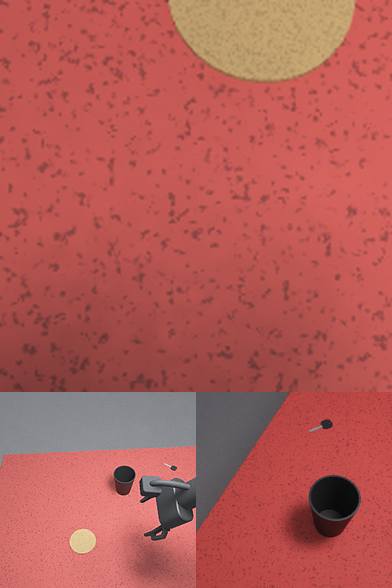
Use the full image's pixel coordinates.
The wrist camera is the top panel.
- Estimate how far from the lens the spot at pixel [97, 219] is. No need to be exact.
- ~34 centimetres
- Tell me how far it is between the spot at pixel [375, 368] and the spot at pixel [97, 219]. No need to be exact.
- ~14 centimetres
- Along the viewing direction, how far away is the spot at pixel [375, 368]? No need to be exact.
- ~32 centimetres
